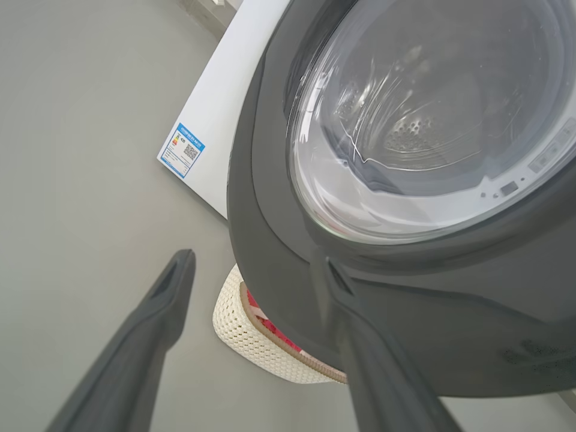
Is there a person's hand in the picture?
No, there isn't.
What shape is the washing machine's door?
Round.
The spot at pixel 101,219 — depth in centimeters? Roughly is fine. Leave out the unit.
48
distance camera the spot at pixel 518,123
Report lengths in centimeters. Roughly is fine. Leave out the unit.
45
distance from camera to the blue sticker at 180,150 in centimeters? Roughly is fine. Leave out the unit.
60
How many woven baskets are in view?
One.
